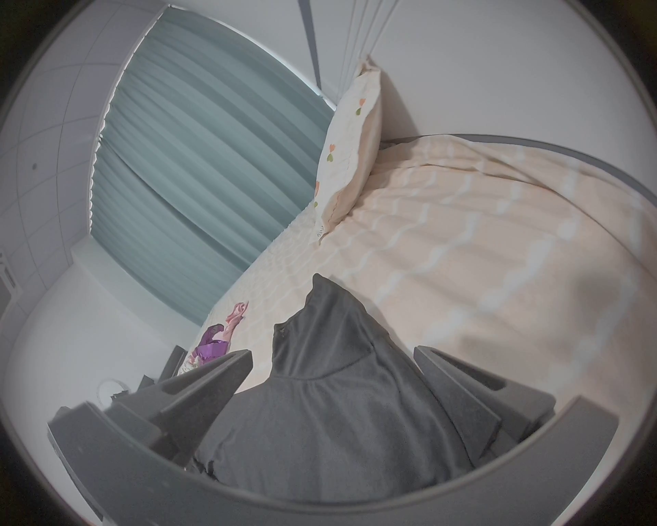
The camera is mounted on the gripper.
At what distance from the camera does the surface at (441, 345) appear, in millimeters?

116 mm

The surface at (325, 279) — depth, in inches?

10.4 in

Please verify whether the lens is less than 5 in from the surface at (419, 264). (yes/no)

No

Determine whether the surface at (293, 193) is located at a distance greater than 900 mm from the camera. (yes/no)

Yes

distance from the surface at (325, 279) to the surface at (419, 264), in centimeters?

13.4 cm

